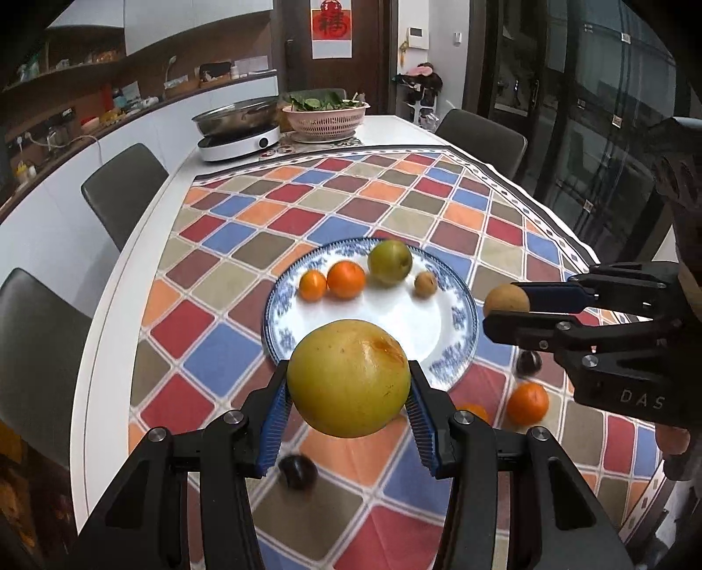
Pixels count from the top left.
[request] Can you tell how far the surface at (361, 179) is from the camera? Report lengths in cm. Digits only.
[reply] 49.5
[request] Give me the difference in range between the surface at (392, 165) and the surface at (552, 422), the first being farther. Report lengths in cm. Digits only.
[reply] 36.5
[request] Report the depth difference of the surface at (243, 248) with respect to the surface at (445, 498). Report lengths in cm. Digits only.
[reply] 20.1
